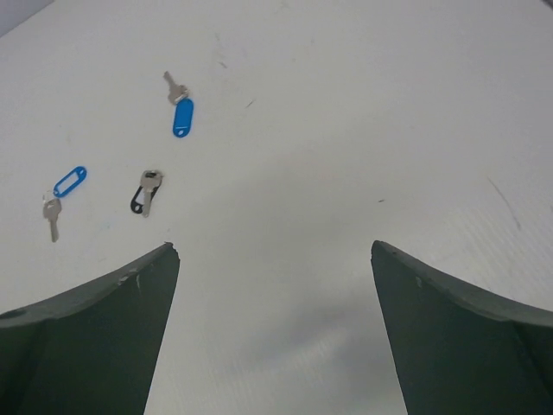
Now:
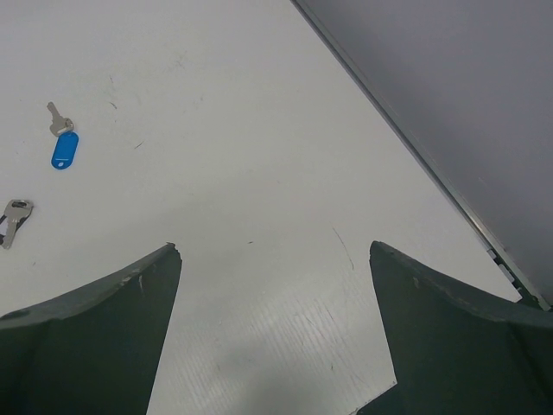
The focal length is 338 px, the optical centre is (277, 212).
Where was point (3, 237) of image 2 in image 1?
[141, 206]
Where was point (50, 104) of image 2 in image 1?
[166, 73]
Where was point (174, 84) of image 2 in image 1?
[281, 29]
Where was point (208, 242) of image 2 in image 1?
[332, 202]
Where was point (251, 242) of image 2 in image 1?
[381, 200]
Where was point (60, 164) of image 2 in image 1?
[181, 132]
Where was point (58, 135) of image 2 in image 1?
[175, 103]
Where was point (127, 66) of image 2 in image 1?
[232, 19]
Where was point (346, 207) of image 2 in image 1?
[507, 149]
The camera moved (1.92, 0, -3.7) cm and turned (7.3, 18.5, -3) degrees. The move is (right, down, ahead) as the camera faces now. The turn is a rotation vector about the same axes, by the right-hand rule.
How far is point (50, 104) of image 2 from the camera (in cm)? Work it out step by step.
In image 1: (166, 73)
Lens distortion: small
Without the rotation = (166, 73) rotated by (-7.3, -18.5, 3) degrees = (43, 93)
Shift in y = 93 - 104 = -11 px
Pixels from centre = 93 - 212 = -119 px
Depth = (focal length · move down - pixels from centre · move ahead) / shift = (338 · 0 - (-119) · (-3.7)) / (-11) = (0 - 440.3) / (-11) = -440.3 / (-11) = 40.0 cm
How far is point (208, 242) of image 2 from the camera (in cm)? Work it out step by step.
In image 1: (332, 202)
Lens distortion: small
Without the rotation = (332, 202) rotated by (-7.3, -18.5, 3) degrees = (221, 246)
Shift in x = 221 - 208 = 13 px
Pixels from centre = 221 - 277 = -56 px
Depth = (focal length · move right - pixels from centre · move ahead) / shift = (338 · 1.92 - (-56) · (-3.7)) / 13 = (648.96 - 207.2) / 13 = 441.76 / 13 = 34.0 cm
